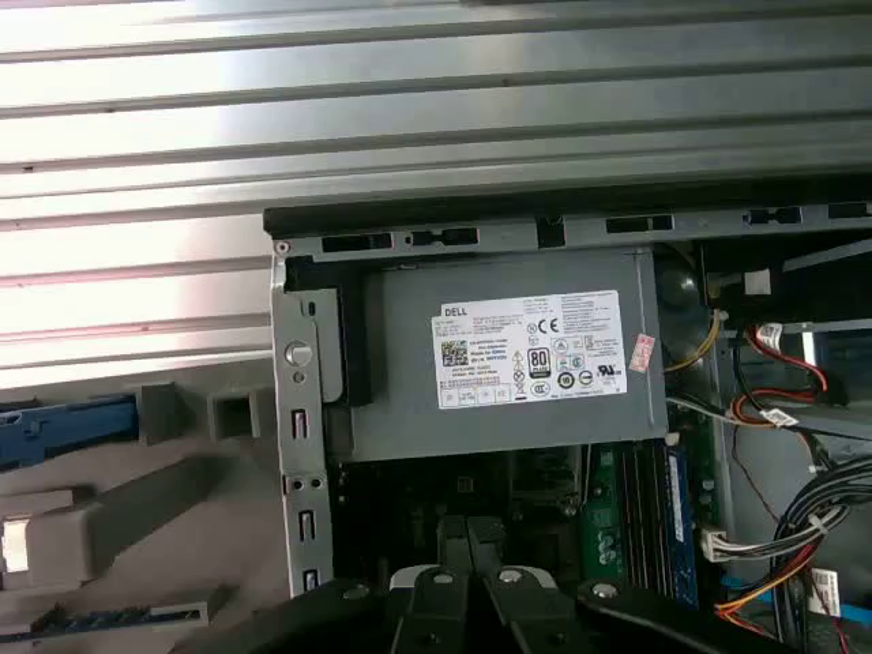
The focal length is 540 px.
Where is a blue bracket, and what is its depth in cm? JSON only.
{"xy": [37, 435], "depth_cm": 24.6}
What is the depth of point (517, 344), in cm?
22.0
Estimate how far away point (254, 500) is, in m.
0.366
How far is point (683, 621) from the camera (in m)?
0.096
